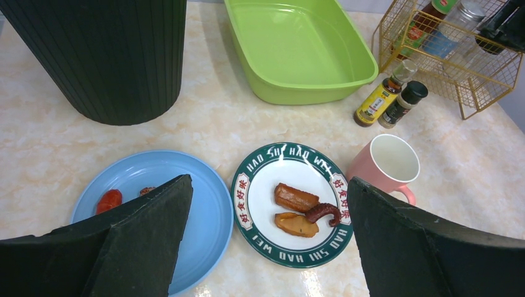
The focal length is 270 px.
If the hand sits mid-frame, which side of it, right or left, has more room to spare because of the pink mug? left
If the camera pans right, does the black bin at (104,43) leave the frame later or earlier than whatever is at the centre right now? earlier
The blue plate at (148,168) would fall on which page of a book spread, left or right, if the image is printed mirrored? right
